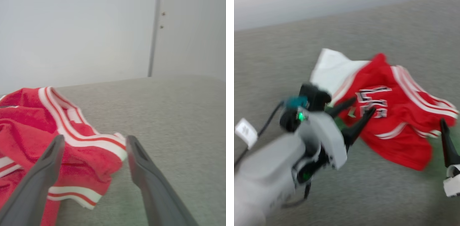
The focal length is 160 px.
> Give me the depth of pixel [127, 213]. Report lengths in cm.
~13.3cm
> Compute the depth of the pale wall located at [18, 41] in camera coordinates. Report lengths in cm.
~45.8cm
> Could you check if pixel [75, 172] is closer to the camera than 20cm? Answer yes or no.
Yes
